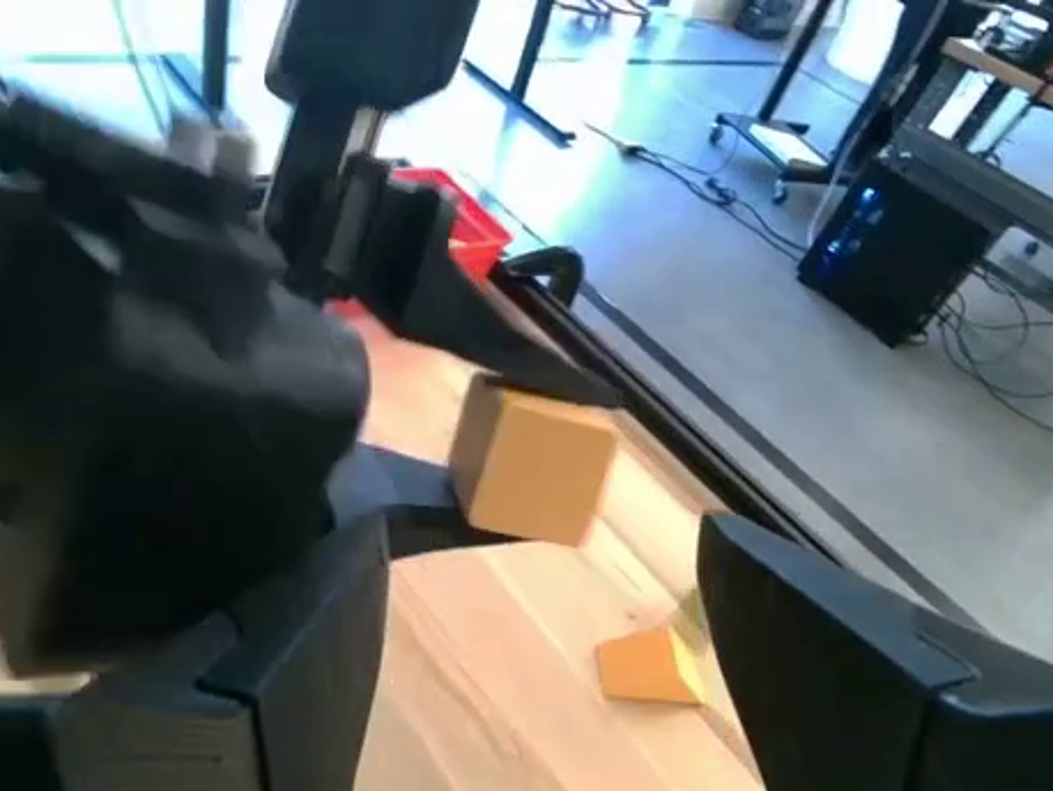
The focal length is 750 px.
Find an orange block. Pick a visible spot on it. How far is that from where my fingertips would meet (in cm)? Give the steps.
Where the fingertips would meet: at (553, 544), depth ≈ 10.9 cm
Orange block: at (647, 658), depth ≈ 38.8 cm
Ahead = object depth - fingertip depth = 38.8 - 10.9 = 27.9 cm
Right of the fingertips ≈ 7.6 cm
Down from the fingertips ≈ 10.8 cm
Distance = √(ahead² + right² + down²) = √(27.9² + 7.6² + 10.8²) = 30.9 cm
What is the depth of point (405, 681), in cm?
36.4
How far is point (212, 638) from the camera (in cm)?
6.8
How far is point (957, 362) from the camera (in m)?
2.782
